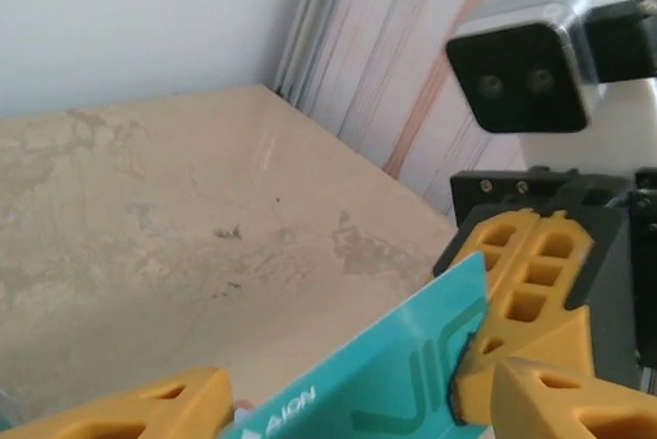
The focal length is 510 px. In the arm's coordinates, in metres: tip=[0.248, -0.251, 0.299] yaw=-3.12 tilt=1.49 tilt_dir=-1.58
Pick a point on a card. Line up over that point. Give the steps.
Card: pixel (358, 416)
Going straight down, the gripper lands at: (339, 413)
Offset right in the picture ≈ 0.006 m
Offset up in the picture ≈ 0.004 m
Picture right, in the arm's axes = (cos(yaw), sin(yaw)) = (cos(-3.12), sin(-3.12)) = (-1.000, -0.022)
Picture up, in the arm's axes = (-sin(yaw), cos(yaw)) = (0.022, -1.000)
Move = offset right · picture right + offset up · picture up = 0.006 · (-1.000, -0.022) + 0.004 · (0.022, -1.000) = (-0.006, -0.004) m
Goal = tip + move = (0.248, -0.251) + (-0.006, -0.004) = (0.242, -0.255) m
Distance to move = √((-0.006)² + (-0.004)²) = 0.007 m
Lined up already (within 0.02 m)? 0.007 < 0.02, so yes
